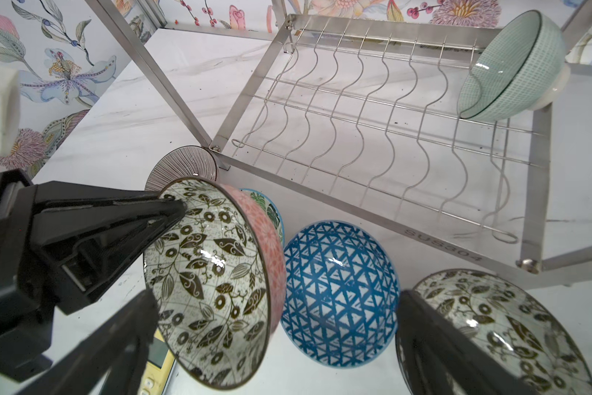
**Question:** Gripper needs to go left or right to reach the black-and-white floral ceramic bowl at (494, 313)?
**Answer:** right

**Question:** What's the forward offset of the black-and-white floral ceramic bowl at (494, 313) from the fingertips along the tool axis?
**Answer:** 73 mm

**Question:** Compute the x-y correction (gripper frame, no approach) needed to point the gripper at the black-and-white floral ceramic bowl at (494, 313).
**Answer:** 196 mm right, 120 mm down

